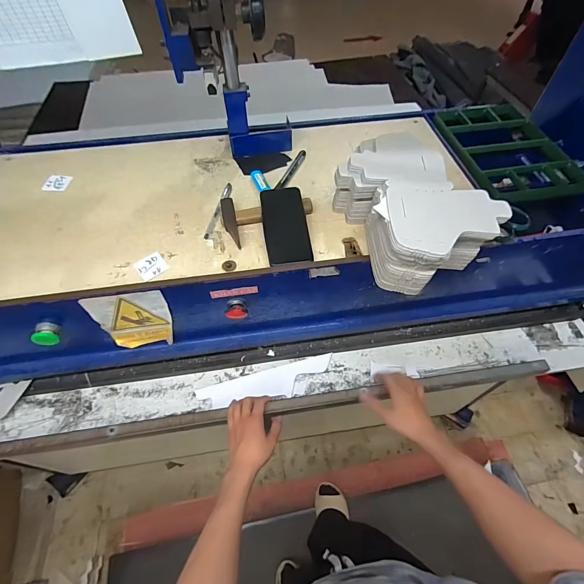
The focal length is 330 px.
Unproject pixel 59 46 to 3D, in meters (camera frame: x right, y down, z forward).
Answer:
(-0.410, -0.433, 0.587)

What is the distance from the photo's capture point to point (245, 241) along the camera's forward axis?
0.596m

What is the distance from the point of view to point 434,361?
747 mm

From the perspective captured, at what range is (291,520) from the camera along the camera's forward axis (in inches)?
48.99

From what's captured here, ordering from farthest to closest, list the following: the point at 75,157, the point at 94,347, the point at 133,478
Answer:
the point at 133,478, the point at 75,157, the point at 94,347

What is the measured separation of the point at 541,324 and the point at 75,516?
189.6cm

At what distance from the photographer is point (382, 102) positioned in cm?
158.5

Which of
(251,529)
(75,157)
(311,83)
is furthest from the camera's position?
(311,83)

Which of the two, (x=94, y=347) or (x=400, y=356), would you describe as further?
(x=400, y=356)

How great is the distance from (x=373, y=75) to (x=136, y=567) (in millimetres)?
2354

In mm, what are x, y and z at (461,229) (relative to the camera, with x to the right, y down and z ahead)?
(233, -86, 458)

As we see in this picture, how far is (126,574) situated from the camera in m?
1.198

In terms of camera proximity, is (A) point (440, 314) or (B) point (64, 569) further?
(B) point (64, 569)

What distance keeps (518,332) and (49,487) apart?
1.947m

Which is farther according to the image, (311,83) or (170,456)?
(311,83)

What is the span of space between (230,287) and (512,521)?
0.499 m

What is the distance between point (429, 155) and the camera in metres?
0.575

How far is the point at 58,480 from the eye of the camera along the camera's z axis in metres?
1.457

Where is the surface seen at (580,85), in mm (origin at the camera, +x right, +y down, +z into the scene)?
(650, -464, 750)

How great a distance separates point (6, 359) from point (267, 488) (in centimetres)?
115.3

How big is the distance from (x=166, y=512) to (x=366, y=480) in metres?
0.815

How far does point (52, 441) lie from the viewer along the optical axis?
25.34 inches

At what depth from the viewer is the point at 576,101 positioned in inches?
30.41
